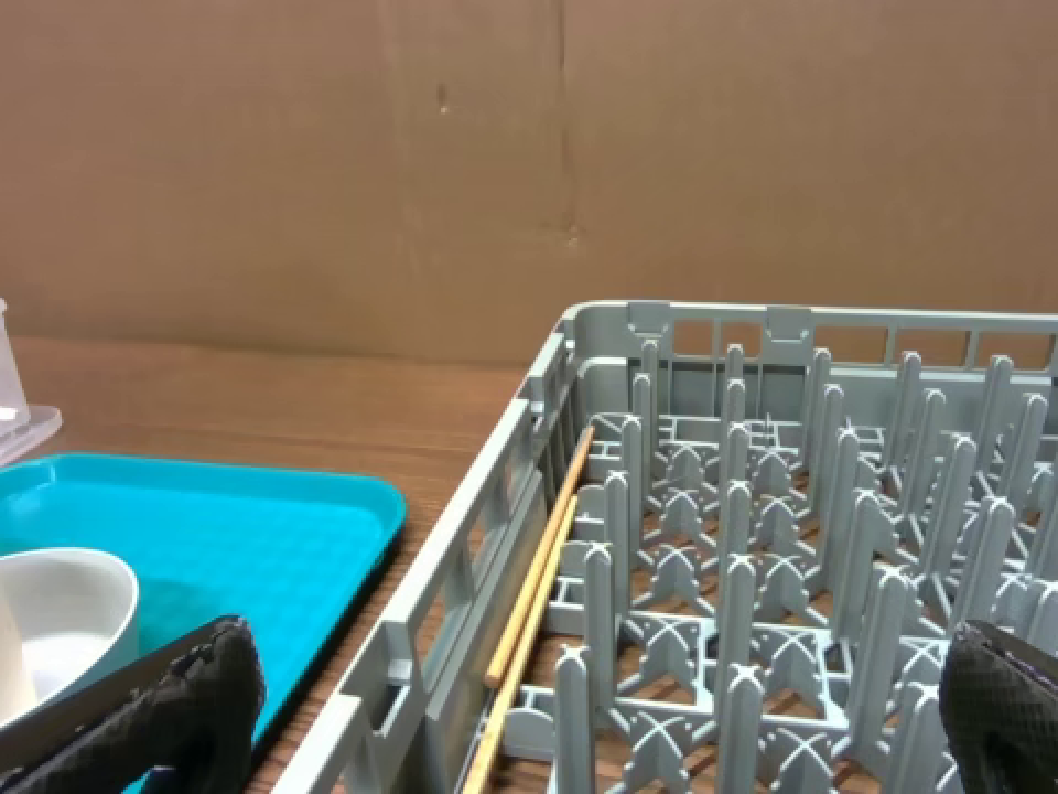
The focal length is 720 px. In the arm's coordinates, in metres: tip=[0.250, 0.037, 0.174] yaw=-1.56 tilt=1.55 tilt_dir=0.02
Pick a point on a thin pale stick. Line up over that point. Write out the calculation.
Thin pale stick: at (534, 583)
Where the gripper would land: below the image
Gap right in the image ≈ -0.036 m
Gap up in the image ≈ 0.205 m
Image right, in the arm's axes = (cos(yaw), sin(yaw)) = (cos(-1.56), sin(-1.56)) = (0.011, -1.000)
Image up, in the arm's axes = (-sin(yaw), cos(yaw)) = (1.000, 0.011)
Move = gap right * image right + gap up * image up = -0.036 * (0.011, -1.000) + 0.205 * (1.000, 0.011) = (0.205, 0.038) m
New position = tip + move = (0.250, 0.037) + (0.205, 0.038) = (0.455, 0.075) m
Length of the move = sqrt(0.205^2 + 0.038^2) = 0.208 m
Lined up to begin with (within 0.02 m)? 0.208 >= 0.02, so no
